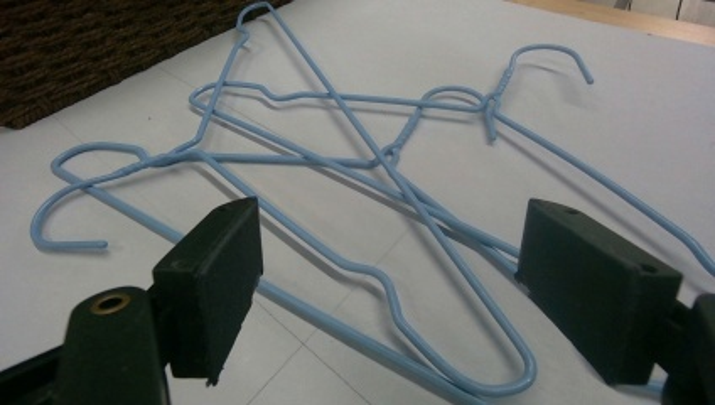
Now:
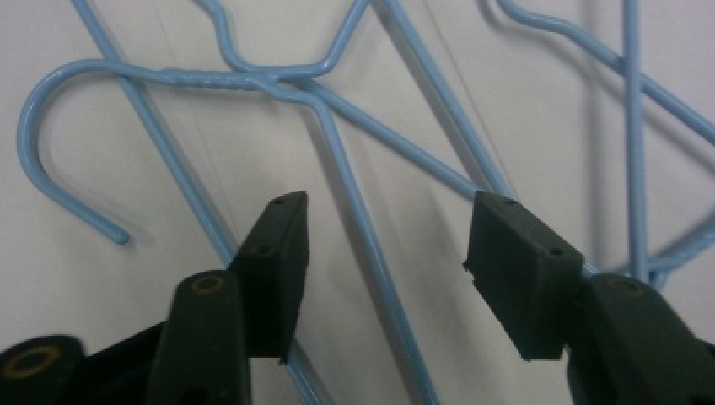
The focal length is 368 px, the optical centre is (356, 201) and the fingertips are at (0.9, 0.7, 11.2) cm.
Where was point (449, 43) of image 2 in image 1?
[257, 120]
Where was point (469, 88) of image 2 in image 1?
[274, 130]
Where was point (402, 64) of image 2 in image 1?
[238, 135]
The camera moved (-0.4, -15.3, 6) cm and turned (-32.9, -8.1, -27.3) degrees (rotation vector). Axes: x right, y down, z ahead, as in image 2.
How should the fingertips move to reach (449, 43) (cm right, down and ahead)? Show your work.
Same point in image 1: (257, 120)
Lens distortion: small
Without the rotation = (257, 120) rotated by (32.9, 8.1, 27.3) degrees = (412, -201)
Shift in y = -201 - 43 = -244 px
Pixels from centre = -201 - 201 = -402 px
Depth = (focal length · move down - pixels from centre · move ahead) / shift = (368 · (-15.3) - (-402) · 6) / (-244) = (-5630.4 - (-2412)) / (-244) = -3218.4 / (-244) = 13.2 cm
Right of the camera = (x - centre x) · depth / focal length = (449 - 356) · 13.2 / 368 = 3.3 cm
Down from the camera = (y - centre y) · depth / focal length = (43 - 201) · 13.2 / 368 = -5.7 cm
Offset = (right, down, depth) - fingertips = (3.3, -5.7, 13.2) - (0.9, 0.7, 11.2) = (2.4, -6.4, 2.0) cm
Would the fingertips close on that exact spot? no
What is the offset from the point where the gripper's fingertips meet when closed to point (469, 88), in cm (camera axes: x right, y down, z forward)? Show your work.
Same point in image 1: (274, 130)
Lens distortion: small
Without the rotation = (274, 130) rotated by (32.9, 8.1, 27.3) degrees = (426, -171)
Shift in y = -171 - 88 = -259 px
Pixels from centre = -171 - 201 = -372 px
Depth = (focal length · move down - pixels from centre · move ahead) / shift = (368 · (-15.3) - (-372) · 6) / (-259) = (-5630.4 - (-2232)) / (-259) = -3398.4 / (-259) = 13.1 cm
Right of the camera = (x - centre x) · depth / focal length = (469 - 356) · 13.1 / 368 = 4.0 cm
Down from the camera = (y - centre y) · depth / focal length = (88 - 201) · 13.1 / 368 = -4.0 cm
Offset = (right, down, depth) - fingertips = (4.0, -4.0, 13.1) - (0.9, 0.7, 11.2) = (3.1, -4.7, 1.9) cm
Would the fingertips close on that exact spot? no
